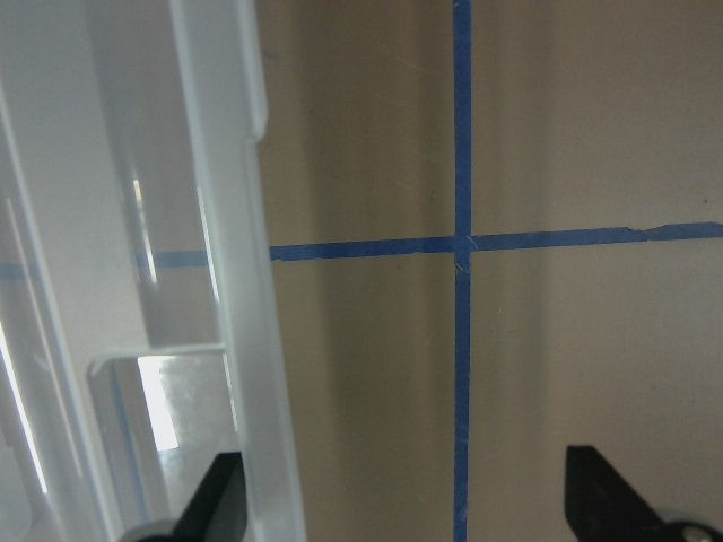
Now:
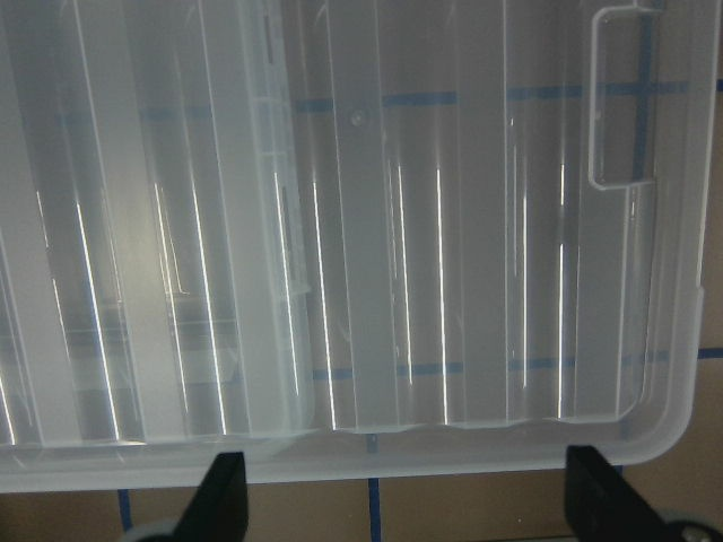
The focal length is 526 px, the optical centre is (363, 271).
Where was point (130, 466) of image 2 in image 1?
out of view
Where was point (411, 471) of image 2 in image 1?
out of view
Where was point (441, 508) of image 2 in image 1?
out of view
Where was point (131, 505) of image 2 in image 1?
out of view
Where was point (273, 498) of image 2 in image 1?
out of view
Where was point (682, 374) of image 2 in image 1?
out of view
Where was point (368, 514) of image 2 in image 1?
out of view
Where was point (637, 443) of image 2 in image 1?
out of view
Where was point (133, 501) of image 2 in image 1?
out of view
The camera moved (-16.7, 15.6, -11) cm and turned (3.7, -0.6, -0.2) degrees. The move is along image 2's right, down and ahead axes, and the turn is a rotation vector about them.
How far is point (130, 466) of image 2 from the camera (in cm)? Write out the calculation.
Same point in image 1: out of view, so can't triangulate
Depth ~ 32.9 cm
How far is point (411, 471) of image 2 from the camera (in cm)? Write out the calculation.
Same point in image 1: out of view, so can't triangulate
Depth ~ 30.3 cm
